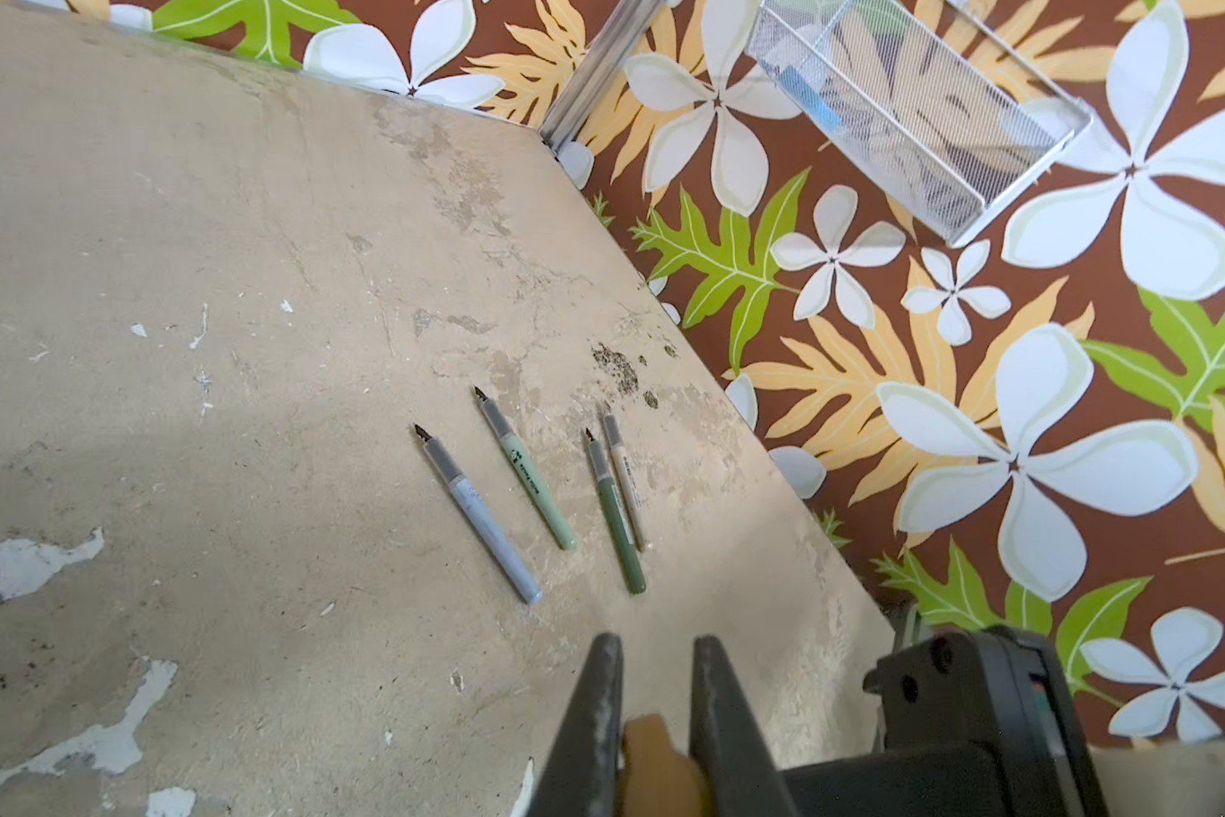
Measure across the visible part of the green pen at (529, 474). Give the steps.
True size ≈ 12.1 cm
Endpoints: (477, 387), (572, 547)
Size in the image = √((572 - 477)² + (547 - 387)²) = 186 px
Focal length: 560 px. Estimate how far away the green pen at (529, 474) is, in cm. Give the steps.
Depth = focal length × true size / size in the image = 560 × 12.1 / 186 = 36.4 cm
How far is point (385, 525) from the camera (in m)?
0.30
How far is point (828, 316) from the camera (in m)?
0.65
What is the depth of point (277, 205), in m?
0.38
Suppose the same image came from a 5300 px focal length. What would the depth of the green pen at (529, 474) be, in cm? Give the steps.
Depth = focal length × true size / size in the image = 5300 × 12.1 / 186 = 344.8 cm
